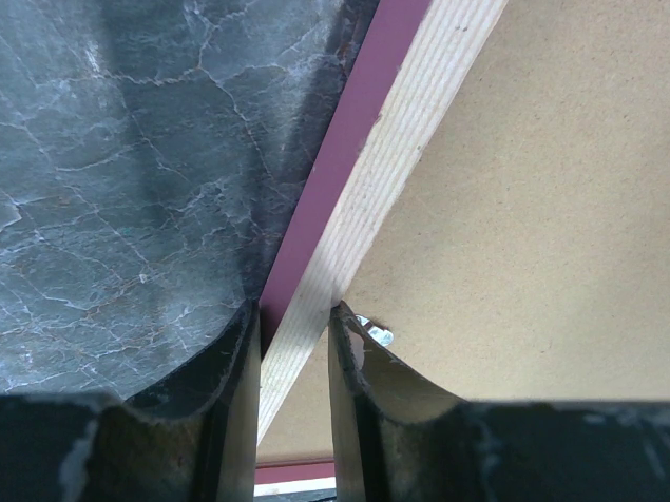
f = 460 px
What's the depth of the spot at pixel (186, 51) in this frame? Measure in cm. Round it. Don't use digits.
Nine centimetres.

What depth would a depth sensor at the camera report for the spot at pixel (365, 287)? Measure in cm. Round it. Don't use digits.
Fifteen centimetres.

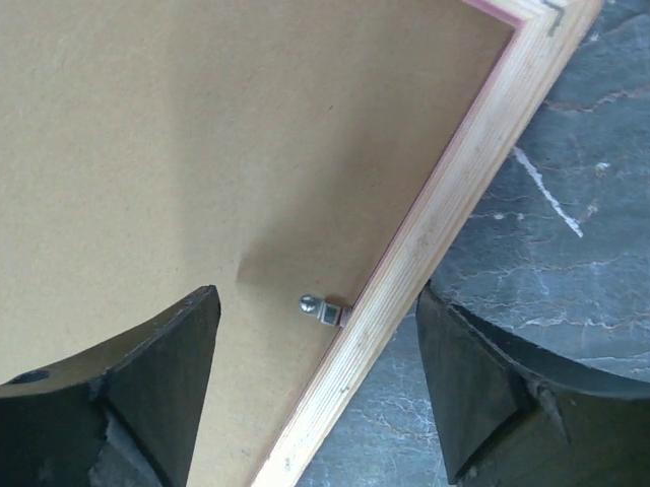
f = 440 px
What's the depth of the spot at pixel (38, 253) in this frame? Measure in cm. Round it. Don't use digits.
Nineteen centimetres.

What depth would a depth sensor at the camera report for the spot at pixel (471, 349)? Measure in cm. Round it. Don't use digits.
Nine centimetres.

